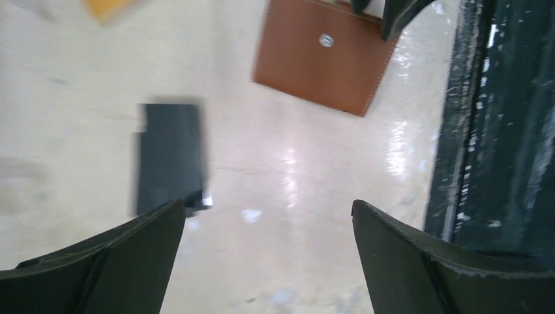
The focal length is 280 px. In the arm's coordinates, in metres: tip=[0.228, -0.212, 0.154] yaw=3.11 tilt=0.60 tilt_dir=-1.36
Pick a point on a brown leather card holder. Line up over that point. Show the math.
Brown leather card holder: pixel (324, 52)
Going straight down, the gripper lands at: (294, 149)
Error right in the image: about 0.025 m
Error up in the image: about 0.087 m
Image right, in the arm's axes = (cos(yaw), sin(yaw)) = (cos(3.11), sin(3.11)) = (-1.000, 0.032)
Image up, in the arm's axes = (-sin(yaw), cos(yaw)) = (-0.032, -1.000)
Move = error right * image right + error up * image up = 0.025 * (-1.000, 0.032) + 0.087 * (-0.032, -1.000) = (-0.028, -0.086) m
Goal = tip + move = (0.228, -0.212) + (-0.028, -0.086) = (0.200, -0.298) m
Distance to move = sqrt((-0.028)^2 + (-0.086)^2) = 0.090 m
Already lined up (within 0.02 m)? 0.090 >= 0.02, so no
